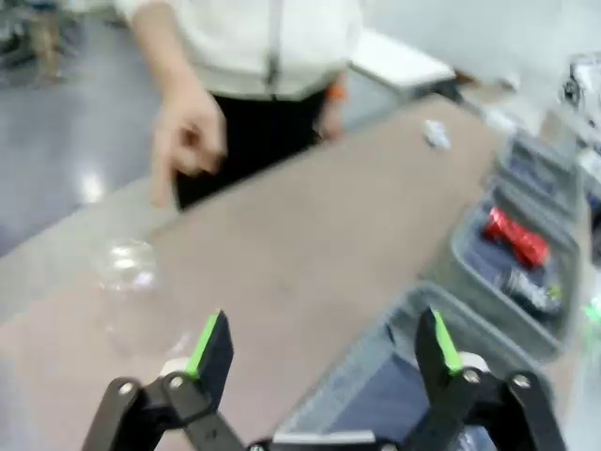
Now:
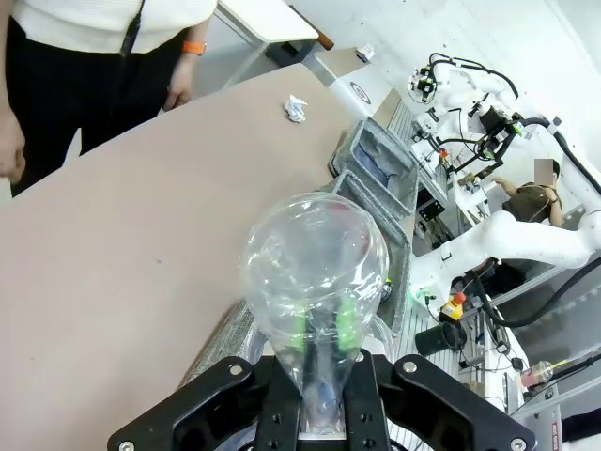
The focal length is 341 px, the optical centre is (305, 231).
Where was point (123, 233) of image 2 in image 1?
[185, 233]
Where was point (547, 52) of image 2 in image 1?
out of view
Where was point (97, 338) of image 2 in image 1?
[142, 312]
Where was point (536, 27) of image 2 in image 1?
out of view
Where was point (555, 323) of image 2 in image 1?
out of view
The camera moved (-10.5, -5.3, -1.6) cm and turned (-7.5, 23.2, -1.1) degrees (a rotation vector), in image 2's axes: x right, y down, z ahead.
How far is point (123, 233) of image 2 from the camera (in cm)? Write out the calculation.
In image 1: (185, 233)
Lens distortion: too large to triangulate
Depth ~ 33.6 cm
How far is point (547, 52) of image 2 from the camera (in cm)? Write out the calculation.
In image 1: out of view, so can't triangulate
Depth ~ 164.4 cm
